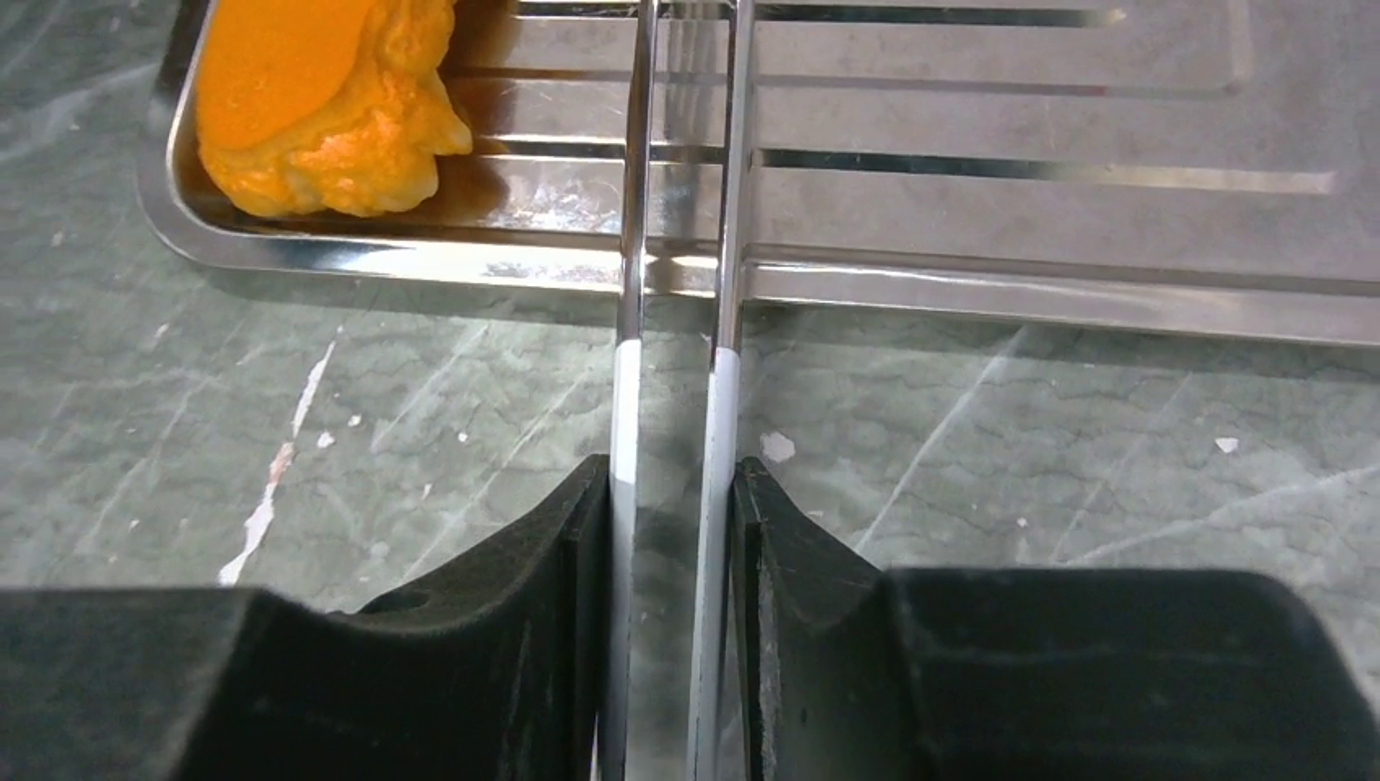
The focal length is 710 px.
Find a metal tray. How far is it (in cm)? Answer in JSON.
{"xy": [1089, 161], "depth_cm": 17.0}
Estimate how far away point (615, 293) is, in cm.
16.9
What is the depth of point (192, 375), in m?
0.182
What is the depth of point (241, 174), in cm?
16.6
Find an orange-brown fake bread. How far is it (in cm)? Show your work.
Pixel: (327, 122)
Edge pixels: (196, 108), (451, 108)
Size in the image = 451 - 196 = 255 px
Physical size ≈ 6.1 cm
Distance = focal length × physical size / size in the image = 710 × 6.1 / 255 = 17.0 cm
